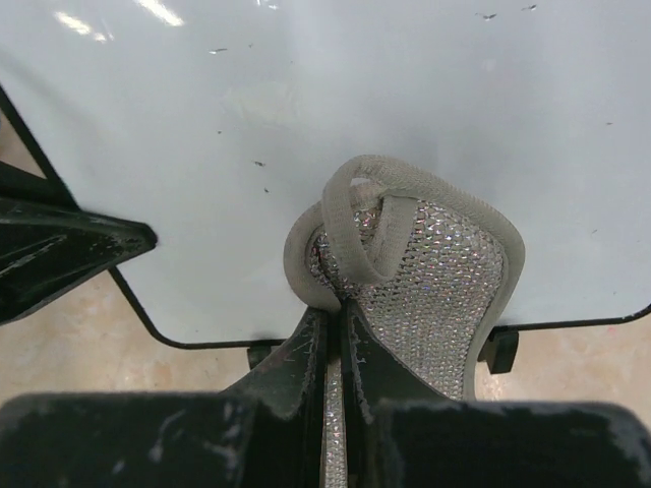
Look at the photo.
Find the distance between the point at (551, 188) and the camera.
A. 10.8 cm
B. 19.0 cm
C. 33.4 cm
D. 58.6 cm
B
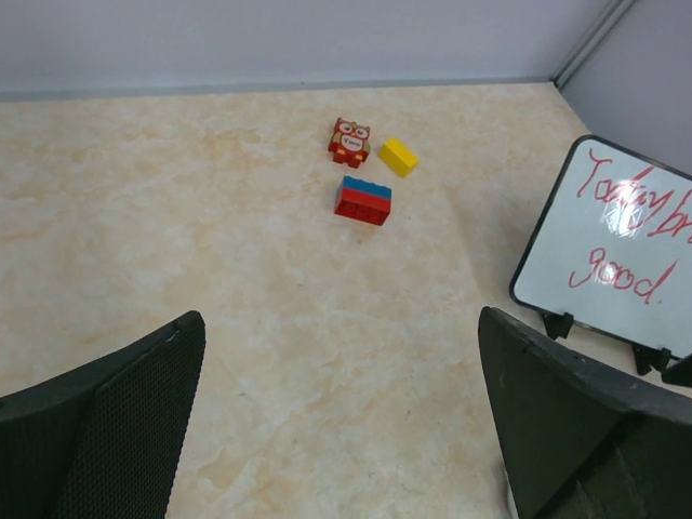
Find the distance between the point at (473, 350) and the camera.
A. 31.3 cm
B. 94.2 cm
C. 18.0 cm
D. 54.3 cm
D
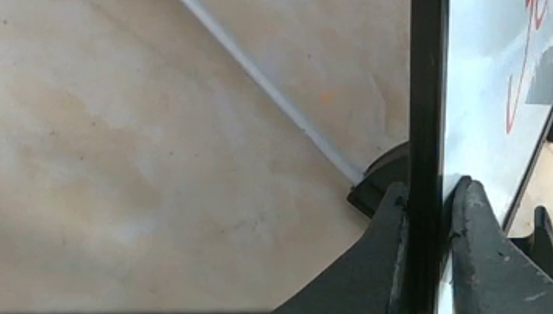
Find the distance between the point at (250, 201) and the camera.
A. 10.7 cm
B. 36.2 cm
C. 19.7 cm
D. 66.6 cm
C
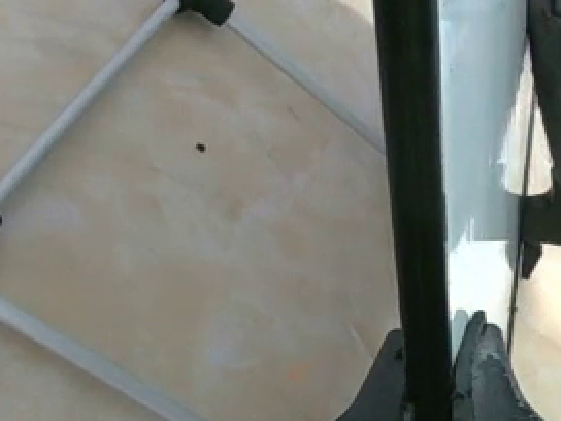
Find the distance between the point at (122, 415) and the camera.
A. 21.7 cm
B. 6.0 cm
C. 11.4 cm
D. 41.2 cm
A
